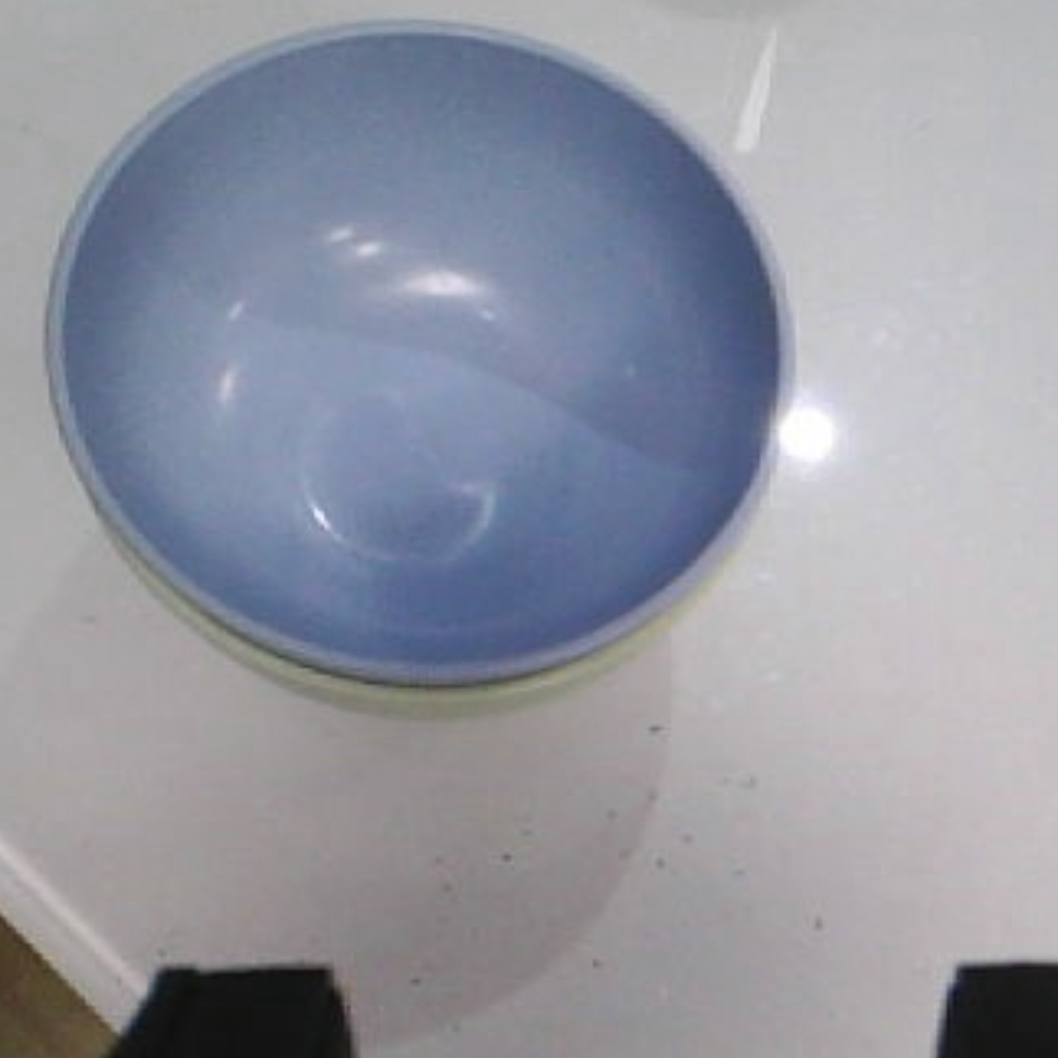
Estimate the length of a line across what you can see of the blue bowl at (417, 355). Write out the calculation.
True size ≈ 13.5 cm
Edges: (50, 355), (781, 355)
Size in the image = 781 − 50 = 731 px
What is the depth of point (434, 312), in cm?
35.5
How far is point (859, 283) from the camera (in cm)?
40.3
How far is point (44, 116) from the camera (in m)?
0.400
